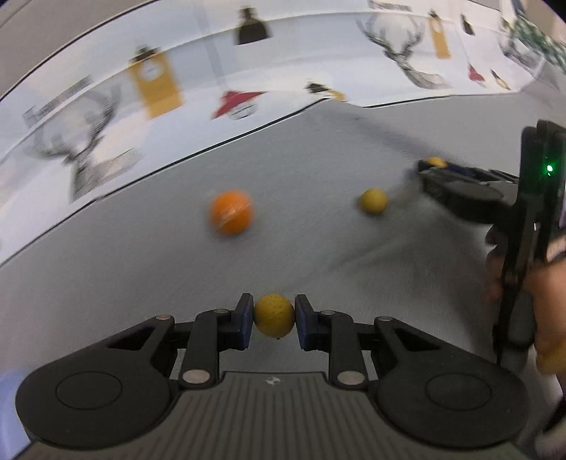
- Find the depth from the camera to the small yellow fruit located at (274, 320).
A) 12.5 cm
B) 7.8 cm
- A) 12.5 cm
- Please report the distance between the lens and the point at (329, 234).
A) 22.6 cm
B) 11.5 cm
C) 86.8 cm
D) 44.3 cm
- A) 22.6 cm
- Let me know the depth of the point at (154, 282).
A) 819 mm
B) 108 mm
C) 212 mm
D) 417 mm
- C) 212 mm
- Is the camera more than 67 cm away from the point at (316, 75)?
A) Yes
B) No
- B) No
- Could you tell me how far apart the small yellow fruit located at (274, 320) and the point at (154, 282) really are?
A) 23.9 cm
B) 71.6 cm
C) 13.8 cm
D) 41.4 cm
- C) 13.8 cm
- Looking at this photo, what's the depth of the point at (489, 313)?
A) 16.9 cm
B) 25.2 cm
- A) 16.9 cm
